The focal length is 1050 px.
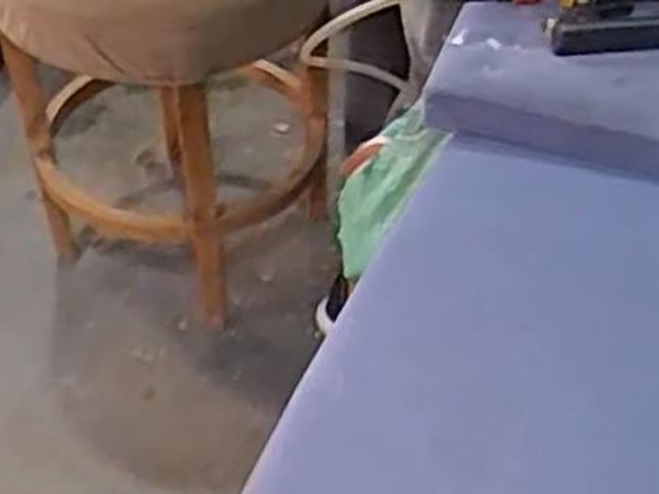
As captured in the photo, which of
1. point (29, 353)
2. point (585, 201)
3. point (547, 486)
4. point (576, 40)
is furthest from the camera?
point (29, 353)

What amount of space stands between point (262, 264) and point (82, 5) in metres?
0.604

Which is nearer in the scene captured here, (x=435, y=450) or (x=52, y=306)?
(x=435, y=450)

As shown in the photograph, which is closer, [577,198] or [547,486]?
[547,486]

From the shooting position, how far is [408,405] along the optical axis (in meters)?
0.619

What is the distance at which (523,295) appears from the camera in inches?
26.16

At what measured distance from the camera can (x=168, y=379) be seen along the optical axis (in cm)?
157.5

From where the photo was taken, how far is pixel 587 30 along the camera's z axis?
2.626 ft

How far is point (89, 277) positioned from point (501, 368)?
3.987 feet

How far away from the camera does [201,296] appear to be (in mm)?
1679

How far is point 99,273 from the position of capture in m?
1.744

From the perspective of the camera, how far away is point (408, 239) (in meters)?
0.696

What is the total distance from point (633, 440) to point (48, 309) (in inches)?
48.84

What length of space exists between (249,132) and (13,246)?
20.48 inches

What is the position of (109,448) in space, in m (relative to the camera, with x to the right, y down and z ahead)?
(-0.313, 0.288, 1.523)

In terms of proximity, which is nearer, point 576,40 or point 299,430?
point 299,430

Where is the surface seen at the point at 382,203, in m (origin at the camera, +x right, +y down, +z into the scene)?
(0.054, -0.044, 1.061)

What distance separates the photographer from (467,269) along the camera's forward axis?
2.219ft

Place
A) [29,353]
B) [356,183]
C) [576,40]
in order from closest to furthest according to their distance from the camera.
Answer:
[576,40], [356,183], [29,353]

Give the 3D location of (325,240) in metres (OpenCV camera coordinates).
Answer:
(-0.007, -0.010, 1.724)

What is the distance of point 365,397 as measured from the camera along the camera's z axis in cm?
62.5

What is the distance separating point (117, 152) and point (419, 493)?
4.937 feet

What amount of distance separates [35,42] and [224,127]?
0.769 metres
